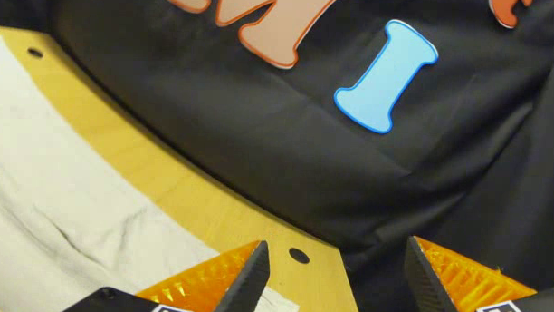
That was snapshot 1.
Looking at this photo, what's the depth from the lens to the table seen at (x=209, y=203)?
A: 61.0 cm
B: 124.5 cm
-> A
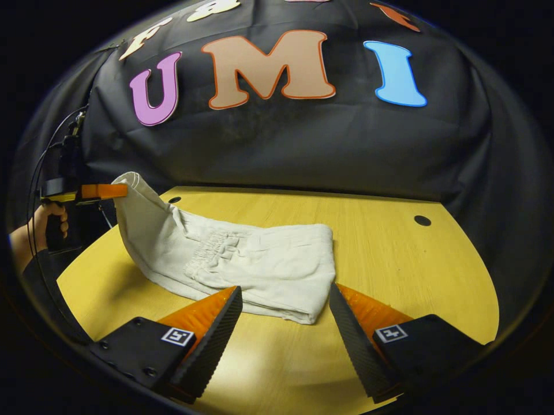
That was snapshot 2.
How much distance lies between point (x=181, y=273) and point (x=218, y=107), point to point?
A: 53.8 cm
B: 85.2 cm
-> A
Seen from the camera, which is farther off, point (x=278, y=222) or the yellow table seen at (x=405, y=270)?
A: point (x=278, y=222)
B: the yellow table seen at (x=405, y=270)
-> A
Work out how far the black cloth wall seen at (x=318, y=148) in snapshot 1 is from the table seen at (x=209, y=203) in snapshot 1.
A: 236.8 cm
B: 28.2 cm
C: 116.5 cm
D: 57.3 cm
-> B
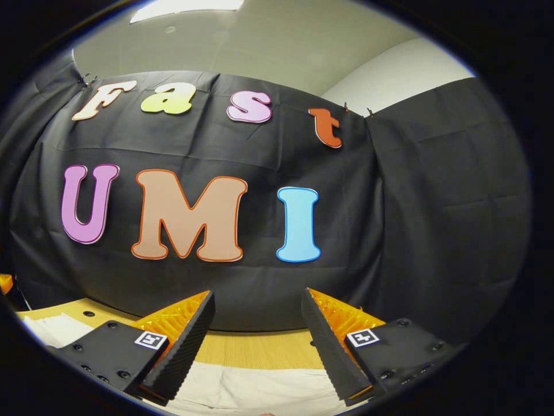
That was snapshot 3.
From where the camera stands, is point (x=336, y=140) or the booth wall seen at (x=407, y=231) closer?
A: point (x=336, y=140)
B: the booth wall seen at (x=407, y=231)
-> B
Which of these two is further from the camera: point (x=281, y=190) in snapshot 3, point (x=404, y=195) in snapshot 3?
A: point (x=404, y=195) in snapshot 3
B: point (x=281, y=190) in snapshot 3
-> A
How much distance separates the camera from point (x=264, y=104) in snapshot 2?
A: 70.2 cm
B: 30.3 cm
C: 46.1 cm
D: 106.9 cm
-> C
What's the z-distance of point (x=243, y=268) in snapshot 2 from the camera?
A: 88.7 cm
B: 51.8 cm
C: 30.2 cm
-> C
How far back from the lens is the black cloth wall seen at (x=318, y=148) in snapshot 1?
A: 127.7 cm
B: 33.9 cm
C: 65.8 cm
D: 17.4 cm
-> C
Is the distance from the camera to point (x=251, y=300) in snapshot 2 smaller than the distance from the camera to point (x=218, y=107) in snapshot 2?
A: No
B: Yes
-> B
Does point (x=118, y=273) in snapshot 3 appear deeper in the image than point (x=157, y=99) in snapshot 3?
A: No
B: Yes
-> A
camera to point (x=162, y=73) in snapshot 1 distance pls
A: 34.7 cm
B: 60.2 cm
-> B
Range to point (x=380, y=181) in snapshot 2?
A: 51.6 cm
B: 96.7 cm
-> A
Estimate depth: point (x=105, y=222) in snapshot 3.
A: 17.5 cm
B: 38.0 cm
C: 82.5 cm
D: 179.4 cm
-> B
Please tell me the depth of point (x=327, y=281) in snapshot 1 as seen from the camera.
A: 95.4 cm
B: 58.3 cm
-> B
